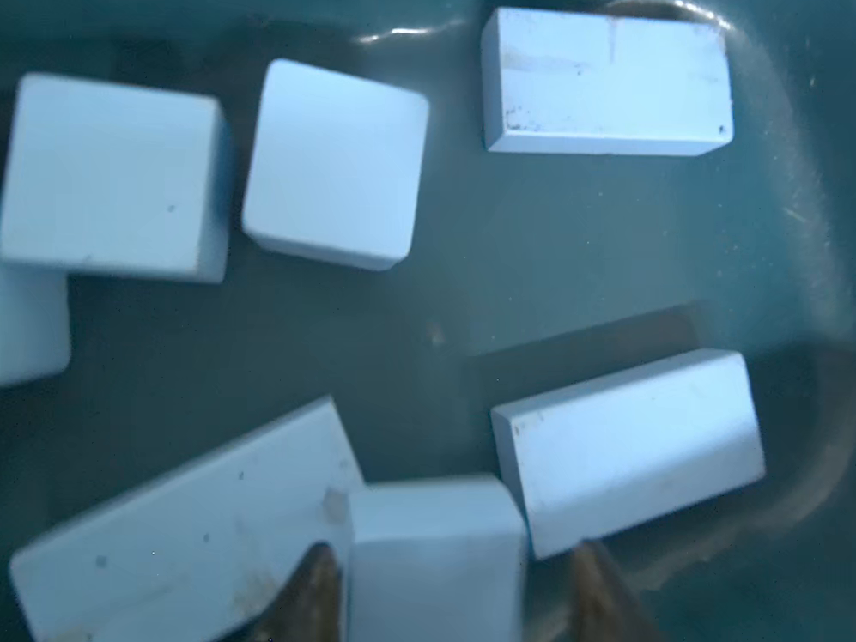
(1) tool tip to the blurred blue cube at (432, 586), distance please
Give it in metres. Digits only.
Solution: 0.005
